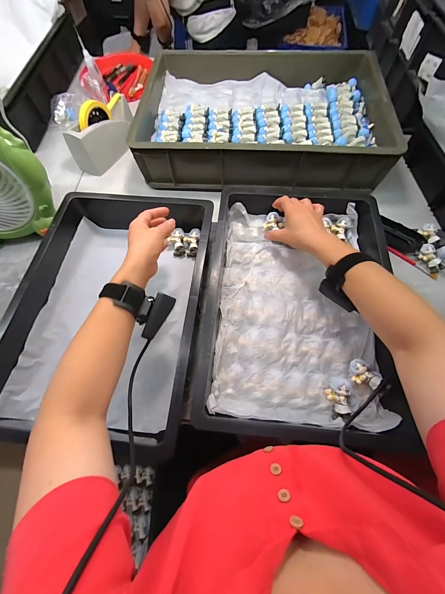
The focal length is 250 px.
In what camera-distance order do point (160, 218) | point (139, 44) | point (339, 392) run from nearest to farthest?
point (339, 392) → point (160, 218) → point (139, 44)

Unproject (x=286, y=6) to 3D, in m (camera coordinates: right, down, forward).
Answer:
(0.326, -1.477, 1.259)

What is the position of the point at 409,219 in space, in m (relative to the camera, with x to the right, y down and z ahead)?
(0.429, -0.177, 0.569)

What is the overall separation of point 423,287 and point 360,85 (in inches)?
21.68

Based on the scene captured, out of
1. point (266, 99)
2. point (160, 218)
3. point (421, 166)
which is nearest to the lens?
point (160, 218)

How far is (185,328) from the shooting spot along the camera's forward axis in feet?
1.243

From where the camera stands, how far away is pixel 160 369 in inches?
16.53

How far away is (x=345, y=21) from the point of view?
1.371 metres

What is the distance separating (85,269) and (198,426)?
0.390 metres

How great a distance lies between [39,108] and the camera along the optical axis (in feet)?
2.219

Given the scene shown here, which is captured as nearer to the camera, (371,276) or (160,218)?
(371,276)

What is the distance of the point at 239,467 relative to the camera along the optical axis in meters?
0.267

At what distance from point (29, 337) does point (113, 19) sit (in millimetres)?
2170

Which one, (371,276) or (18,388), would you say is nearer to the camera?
(371,276)

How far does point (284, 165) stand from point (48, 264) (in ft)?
1.708

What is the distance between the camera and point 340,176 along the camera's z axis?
557 mm

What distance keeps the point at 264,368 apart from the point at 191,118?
1.983ft

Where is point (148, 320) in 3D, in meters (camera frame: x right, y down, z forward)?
(-0.102, 0.032, 0.342)

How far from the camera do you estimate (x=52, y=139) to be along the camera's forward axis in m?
0.708

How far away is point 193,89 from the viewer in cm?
68.2

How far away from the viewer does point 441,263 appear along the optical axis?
1.568 feet

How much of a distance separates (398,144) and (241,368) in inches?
20.91

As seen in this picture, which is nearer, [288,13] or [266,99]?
[266,99]
